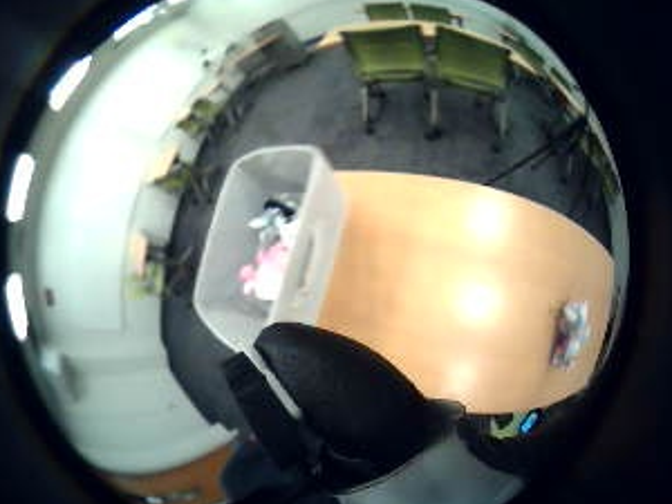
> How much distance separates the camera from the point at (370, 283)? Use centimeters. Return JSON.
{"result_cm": 35.1}
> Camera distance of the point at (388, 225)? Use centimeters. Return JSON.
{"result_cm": 35.9}
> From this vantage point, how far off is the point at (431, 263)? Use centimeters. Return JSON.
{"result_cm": 32.5}
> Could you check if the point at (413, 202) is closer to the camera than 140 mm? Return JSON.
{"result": false}
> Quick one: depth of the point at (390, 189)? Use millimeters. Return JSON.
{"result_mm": 367}
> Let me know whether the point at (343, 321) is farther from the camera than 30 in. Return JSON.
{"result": false}
